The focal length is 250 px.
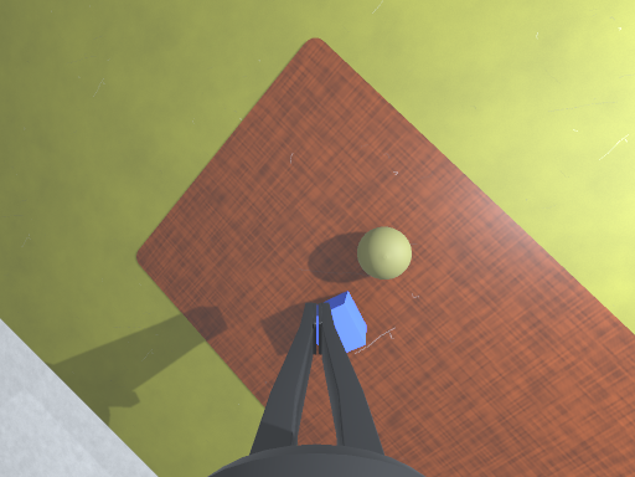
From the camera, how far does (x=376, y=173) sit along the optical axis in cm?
20.7

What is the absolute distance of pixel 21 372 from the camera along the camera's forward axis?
143.5 centimetres

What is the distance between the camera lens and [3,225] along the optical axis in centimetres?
29.8

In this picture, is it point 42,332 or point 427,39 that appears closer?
point 427,39

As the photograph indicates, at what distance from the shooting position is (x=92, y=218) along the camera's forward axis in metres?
0.27

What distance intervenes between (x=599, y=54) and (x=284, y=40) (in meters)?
0.23

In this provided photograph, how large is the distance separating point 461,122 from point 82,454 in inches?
88.37

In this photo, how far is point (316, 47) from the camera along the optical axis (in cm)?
20.8

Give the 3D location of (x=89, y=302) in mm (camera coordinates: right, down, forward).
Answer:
(-253, 71, 281)

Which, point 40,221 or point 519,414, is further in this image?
point 40,221

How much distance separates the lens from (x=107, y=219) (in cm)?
26.7

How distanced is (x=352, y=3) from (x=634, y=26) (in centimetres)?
19.1

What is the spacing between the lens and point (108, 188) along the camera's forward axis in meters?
0.26

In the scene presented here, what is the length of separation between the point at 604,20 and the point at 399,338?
0.27 meters

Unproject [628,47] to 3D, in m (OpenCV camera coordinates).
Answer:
(0.208, -0.128, 0.170)

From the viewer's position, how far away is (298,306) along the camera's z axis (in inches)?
9.07

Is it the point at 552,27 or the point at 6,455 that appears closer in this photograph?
the point at 552,27
